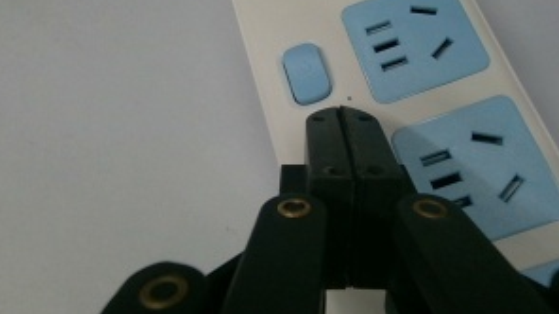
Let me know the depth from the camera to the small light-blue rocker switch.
12.0 centimeters
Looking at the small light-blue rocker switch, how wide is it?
1.2 centimeters
